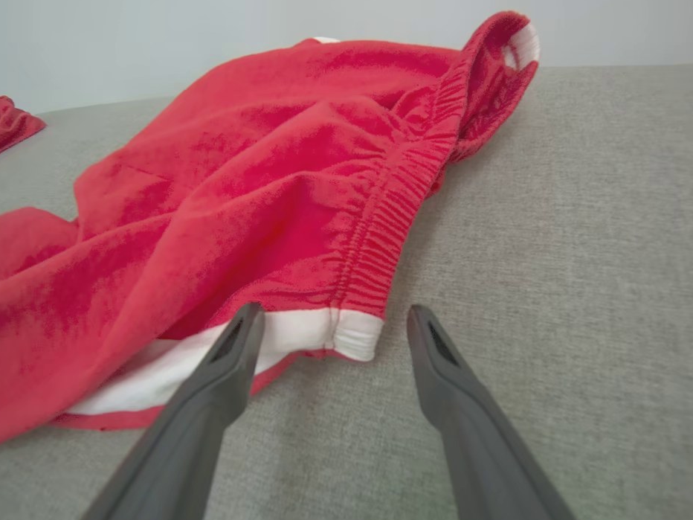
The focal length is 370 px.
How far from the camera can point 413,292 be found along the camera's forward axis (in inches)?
5.79

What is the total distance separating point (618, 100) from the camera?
0.21m

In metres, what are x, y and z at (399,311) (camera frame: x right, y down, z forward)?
(0.021, 0.020, 0.143)

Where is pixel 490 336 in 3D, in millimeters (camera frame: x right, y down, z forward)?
(51, 27, 129)

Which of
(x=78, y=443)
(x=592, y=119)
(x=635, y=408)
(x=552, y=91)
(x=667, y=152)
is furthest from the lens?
(x=552, y=91)

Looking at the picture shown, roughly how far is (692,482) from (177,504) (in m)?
0.13

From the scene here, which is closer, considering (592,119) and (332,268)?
(332,268)

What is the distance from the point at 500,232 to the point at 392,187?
0.189ft

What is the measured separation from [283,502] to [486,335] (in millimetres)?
89

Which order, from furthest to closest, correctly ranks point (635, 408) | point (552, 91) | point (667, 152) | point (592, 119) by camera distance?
point (552, 91)
point (592, 119)
point (667, 152)
point (635, 408)

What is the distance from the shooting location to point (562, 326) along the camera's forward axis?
0.413 ft

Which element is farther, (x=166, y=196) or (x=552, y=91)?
(x=552, y=91)

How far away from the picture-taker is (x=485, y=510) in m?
0.06

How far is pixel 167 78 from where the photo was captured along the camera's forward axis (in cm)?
67.9

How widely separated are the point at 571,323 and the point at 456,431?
0.252ft

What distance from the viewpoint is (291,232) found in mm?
124

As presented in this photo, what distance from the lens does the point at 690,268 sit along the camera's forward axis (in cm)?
13.0

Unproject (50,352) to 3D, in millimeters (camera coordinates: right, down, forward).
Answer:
(-110, 34, 129)

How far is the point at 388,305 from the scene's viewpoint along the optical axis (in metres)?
0.14

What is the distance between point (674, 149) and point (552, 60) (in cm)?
38.0

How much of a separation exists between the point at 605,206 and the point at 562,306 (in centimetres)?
5.7

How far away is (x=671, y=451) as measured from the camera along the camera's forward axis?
9.6cm

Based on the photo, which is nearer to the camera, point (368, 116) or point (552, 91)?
point (368, 116)
